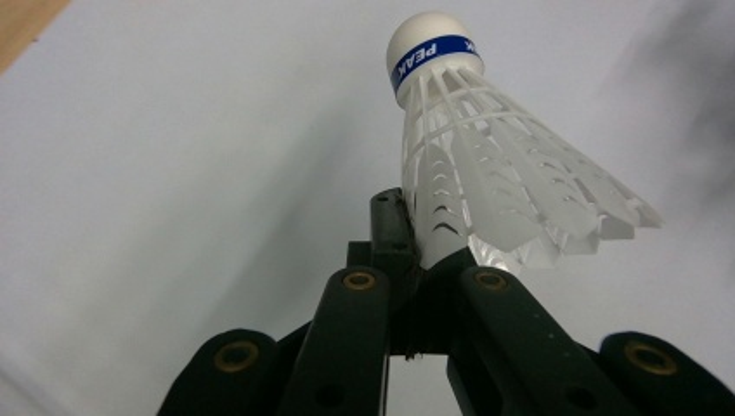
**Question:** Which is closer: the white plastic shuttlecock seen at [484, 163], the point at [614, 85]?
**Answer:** the white plastic shuttlecock seen at [484, 163]

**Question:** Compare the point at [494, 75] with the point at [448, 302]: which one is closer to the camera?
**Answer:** the point at [448, 302]

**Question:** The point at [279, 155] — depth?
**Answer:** approx. 0.218m

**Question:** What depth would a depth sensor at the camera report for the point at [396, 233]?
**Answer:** approx. 0.091m

